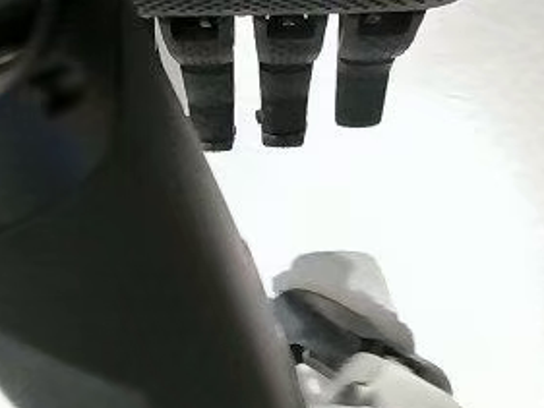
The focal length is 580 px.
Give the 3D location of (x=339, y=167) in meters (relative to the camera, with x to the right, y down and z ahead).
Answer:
(0.073, -0.041, 0.671)

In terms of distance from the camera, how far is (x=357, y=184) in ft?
2.175

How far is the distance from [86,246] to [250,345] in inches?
1.25

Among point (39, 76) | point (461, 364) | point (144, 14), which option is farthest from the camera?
point (461, 364)

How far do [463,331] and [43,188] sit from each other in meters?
0.613

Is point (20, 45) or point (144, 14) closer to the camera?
point (20, 45)

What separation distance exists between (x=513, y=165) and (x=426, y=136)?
0.092m

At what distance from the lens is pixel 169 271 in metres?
0.063

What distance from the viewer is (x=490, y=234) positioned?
0.622m

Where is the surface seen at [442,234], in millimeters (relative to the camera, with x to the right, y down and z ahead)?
(176, 34, 632)

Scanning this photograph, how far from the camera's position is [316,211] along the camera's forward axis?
2.192 ft

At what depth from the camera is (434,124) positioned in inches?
25.79

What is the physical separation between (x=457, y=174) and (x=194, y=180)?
60.9 centimetres

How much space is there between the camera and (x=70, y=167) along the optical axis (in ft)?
0.171

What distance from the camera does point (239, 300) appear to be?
7.6cm

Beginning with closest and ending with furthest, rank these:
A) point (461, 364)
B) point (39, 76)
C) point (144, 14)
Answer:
1. point (39, 76)
2. point (144, 14)
3. point (461, 364)

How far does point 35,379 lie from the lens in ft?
0.209

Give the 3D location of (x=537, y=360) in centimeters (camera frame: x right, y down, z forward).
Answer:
(25.8, 15.6, 59.4)

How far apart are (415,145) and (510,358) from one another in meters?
0.239

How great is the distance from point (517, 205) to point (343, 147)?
0.189 metres

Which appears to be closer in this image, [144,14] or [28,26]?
[28,26]

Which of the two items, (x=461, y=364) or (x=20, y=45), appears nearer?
(x=20, y=45)

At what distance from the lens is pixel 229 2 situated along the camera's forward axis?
8.7cm
